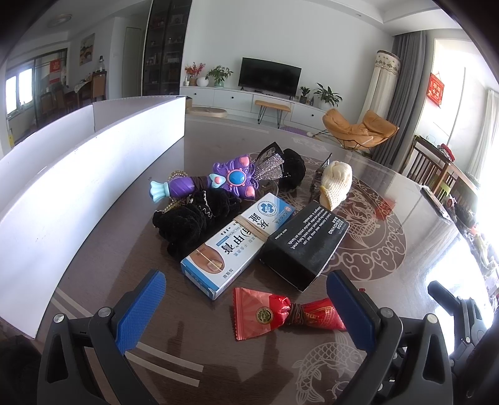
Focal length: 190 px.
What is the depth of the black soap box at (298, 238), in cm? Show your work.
Real span ≈ 7.2 cm
Edge pixels: (280, 226), (329, 260)
Apparent span = sqrt((329 - 280)^2 + (260 - 226)^2) = 60 px
Depth = focal length * real span / apparent span = 190 * 7.2 / 60 = 22.8 cm
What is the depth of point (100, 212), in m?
0.242
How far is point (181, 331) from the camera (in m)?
0.164
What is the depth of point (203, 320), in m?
0.178
